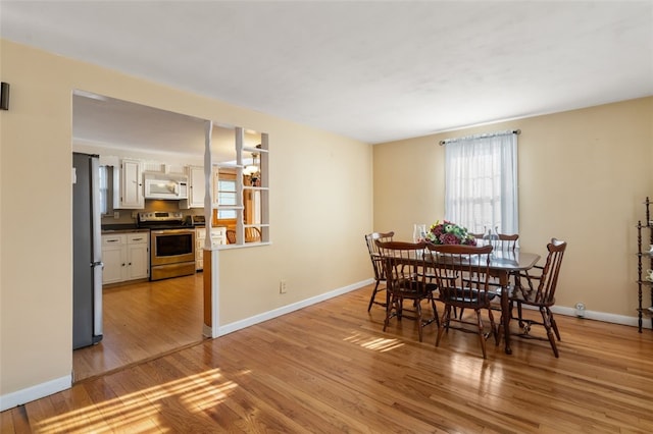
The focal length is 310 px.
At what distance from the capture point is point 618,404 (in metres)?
1.99

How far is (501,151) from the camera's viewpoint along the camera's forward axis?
4.12 m

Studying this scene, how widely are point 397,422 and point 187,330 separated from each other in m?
2.42

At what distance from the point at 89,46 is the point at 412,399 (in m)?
3.28

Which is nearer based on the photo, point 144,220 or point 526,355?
point 526,355

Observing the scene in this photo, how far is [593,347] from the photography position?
9.29ft

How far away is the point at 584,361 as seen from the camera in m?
2.59

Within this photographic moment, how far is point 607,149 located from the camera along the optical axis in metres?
3.49

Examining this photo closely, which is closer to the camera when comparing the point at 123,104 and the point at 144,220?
the point at 123,104

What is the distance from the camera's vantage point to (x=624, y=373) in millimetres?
2379

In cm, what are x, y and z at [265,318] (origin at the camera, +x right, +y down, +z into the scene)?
(-71, 119, 366)

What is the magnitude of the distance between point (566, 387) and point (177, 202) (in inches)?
268

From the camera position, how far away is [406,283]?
134 inches

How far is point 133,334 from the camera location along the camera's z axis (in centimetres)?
323

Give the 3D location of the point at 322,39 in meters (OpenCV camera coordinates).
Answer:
(-0.02, -1.21, 2.13)

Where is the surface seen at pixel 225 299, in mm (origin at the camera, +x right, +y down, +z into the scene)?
(-1053, 861, 3287)

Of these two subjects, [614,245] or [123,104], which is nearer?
[123,104]

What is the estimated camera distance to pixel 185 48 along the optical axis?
88.4 inches

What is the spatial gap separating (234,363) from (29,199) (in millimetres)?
1899

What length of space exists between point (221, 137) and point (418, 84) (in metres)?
2.93

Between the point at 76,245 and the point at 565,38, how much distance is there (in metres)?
4.20

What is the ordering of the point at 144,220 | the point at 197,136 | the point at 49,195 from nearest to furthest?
1. the point at 49,195
2. the point at 197,136
3. the point at 144,220

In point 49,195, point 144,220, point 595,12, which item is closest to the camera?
point 595,12
